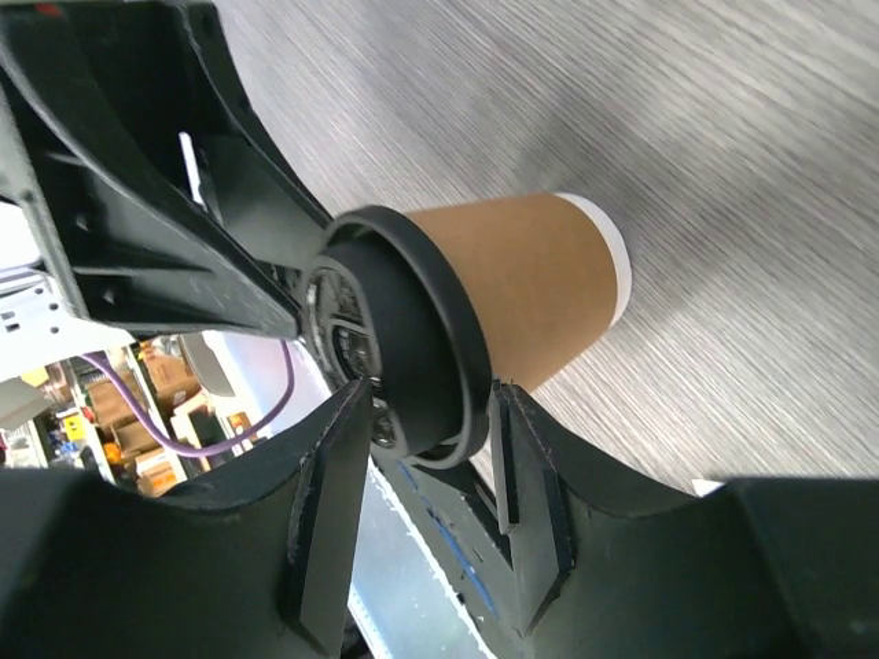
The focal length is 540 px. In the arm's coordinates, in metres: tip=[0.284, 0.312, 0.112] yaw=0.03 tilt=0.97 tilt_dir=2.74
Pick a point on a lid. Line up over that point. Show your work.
Lid: at (412, 343)
Where the gripper would land: (431, 393)
Gap right in the image ≈ -0.005 m
Gap up in the image ≈ 0.014 m
Image right, in the arm's axes = (cos(yaw), sin(yaw)) = (cos(0.03), sin(0.03)) = (1.000, 0.030)
Image up, in the arm's axes = (-sin(yaw), cos(yaw)) = (-0.030, 1.000)
Move = gap right × image right + gap up × image up = -0.005 × (1.000, 0.030) + 0.014 × (-0.030, 1.000) = (-0.005, 0.014) m
New position = tip + move = (0.284, 0.312) + (-0.005, 0.014) = (0.279, 0.326) m
Distance to move = √((-0.005)² + 0.014²) = 0.015 m
Lined up to begin with (within 0.02 m)? 0.015 < 0.02, so yes
